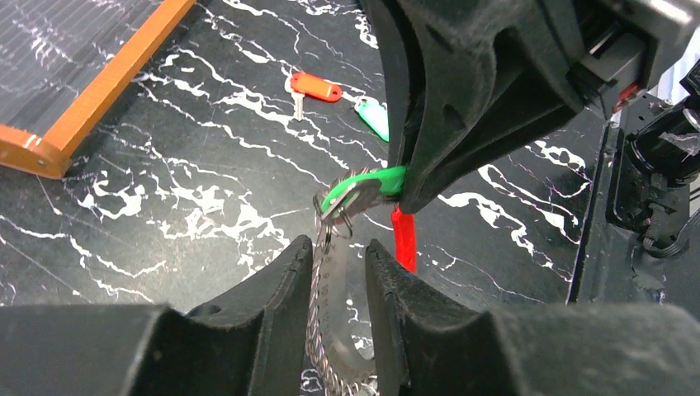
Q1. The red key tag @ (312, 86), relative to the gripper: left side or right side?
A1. Left

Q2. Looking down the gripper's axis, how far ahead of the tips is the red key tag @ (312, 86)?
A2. 21.2 centimeters

